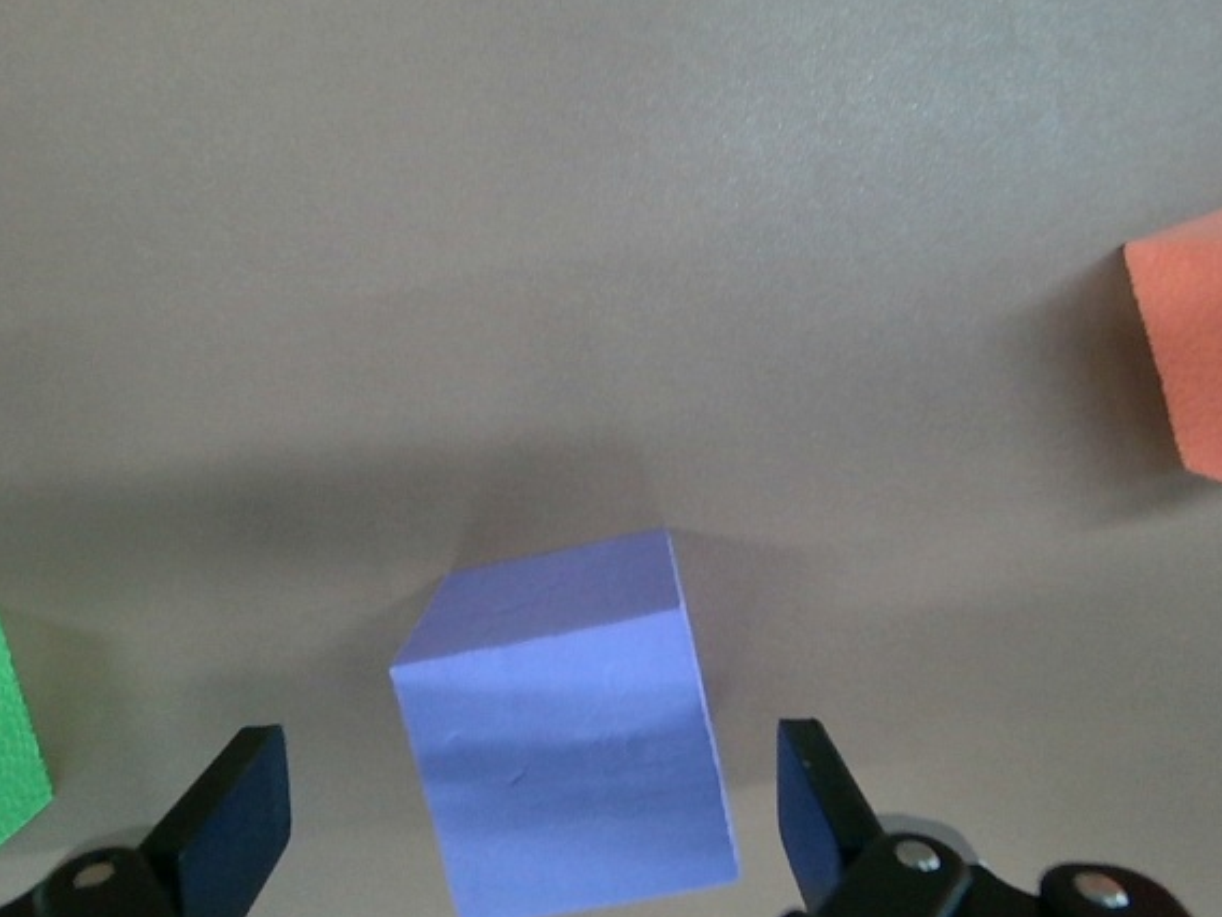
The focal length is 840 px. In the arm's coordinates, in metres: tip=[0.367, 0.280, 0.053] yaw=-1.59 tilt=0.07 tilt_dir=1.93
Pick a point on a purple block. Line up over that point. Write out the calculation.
Purple block: at (547, 679)
Going straight down, the gripper lands at: (533, 737)
Error right in the picture: about 0.004 m
Error up in the picture: about 0.012 m
Picture right, in the arm's axes = (cos(yaw), sin(yaw)) = (cos(-1.59), sin(-1.59)) = (-0.019, -1.000)
Picture up, in the arm's axes = (-sin(yaw), cos(yaw)) = (1.000, -0.019)
Move = error right * picture right + error up * picture up = 0.004 * (-0.019, -1.000) + 0.012 * (1.000, -0.019) = (0.012, -0.004) m
Goal = tip + move = (0.367, 0.280) + (0.012, -0.004) = (0.379, 0.276) m
Distance to move = sqrt(0.012^2 + (-0.004)^2) = 0.013 m
Already lined up (within 0.02 m)? 0.013 < 0.02, so yes
